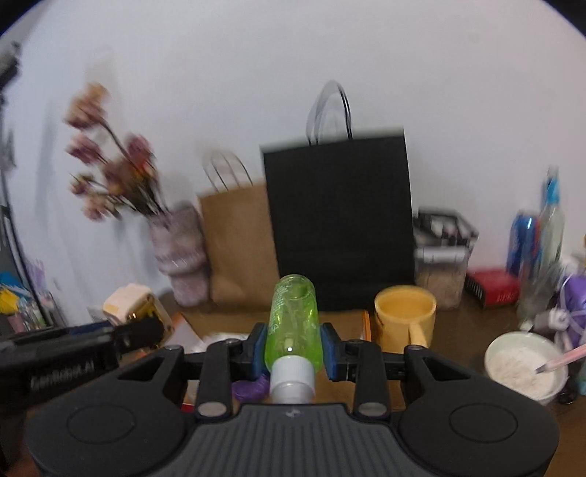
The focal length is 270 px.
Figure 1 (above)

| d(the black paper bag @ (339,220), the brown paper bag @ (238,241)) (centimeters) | 23.8 |
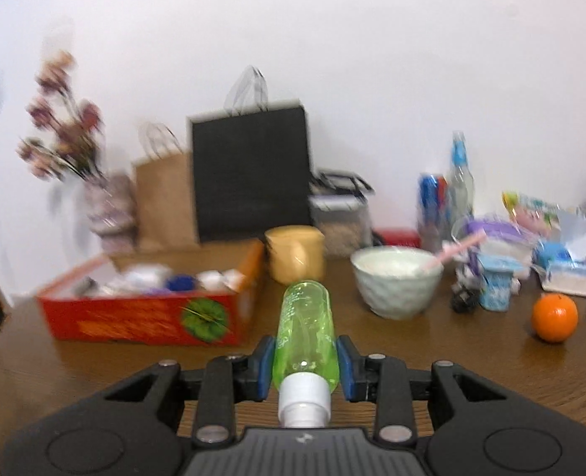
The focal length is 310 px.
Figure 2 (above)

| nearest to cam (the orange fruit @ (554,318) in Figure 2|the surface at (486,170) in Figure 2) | orange fruit @ (554,318) in Figure 2 |
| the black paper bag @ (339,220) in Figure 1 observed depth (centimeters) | 45.5 |
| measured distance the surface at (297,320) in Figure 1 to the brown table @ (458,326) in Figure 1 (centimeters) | 40.3 |
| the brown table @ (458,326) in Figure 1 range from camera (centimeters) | 40.8 |
